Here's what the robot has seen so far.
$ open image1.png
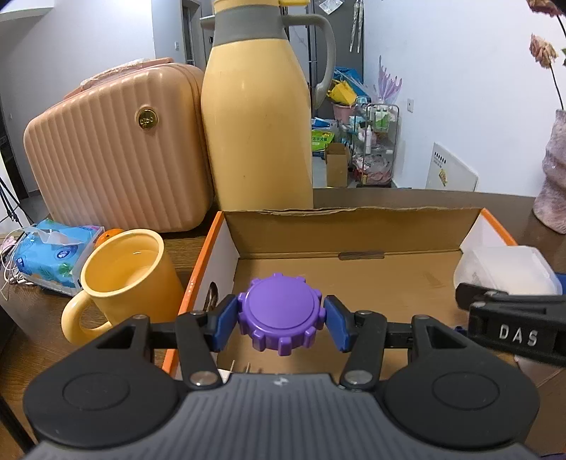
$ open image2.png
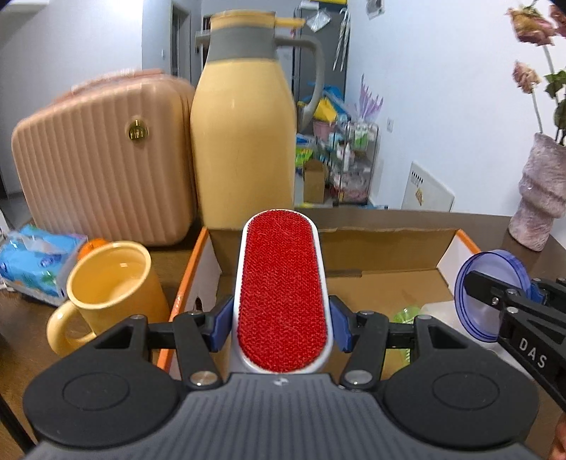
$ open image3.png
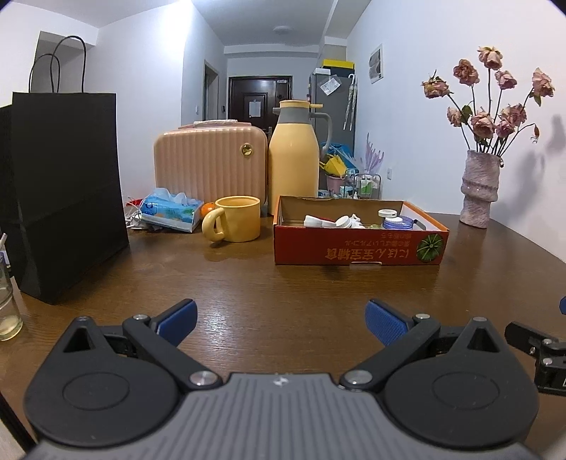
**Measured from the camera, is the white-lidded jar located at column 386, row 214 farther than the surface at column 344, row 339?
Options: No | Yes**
Yes

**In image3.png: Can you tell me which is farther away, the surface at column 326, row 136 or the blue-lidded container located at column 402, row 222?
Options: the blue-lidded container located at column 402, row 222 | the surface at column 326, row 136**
the surface at column 326, row 136

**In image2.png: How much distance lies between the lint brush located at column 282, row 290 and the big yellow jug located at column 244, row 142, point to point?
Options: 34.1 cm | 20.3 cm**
20.3 cm

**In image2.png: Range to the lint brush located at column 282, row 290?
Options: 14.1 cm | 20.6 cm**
14.1 cm

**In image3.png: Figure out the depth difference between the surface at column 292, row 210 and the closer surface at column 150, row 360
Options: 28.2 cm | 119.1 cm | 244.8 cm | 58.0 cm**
58.0 cm

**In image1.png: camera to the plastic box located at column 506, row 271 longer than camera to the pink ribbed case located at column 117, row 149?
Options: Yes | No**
No

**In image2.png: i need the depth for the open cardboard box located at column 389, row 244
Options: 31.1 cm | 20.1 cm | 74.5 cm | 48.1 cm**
31.1 cm

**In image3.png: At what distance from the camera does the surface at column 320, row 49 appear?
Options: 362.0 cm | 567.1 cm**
362.0 cm

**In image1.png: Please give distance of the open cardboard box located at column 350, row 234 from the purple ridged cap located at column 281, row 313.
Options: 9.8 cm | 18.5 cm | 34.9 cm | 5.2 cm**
18.5 cm

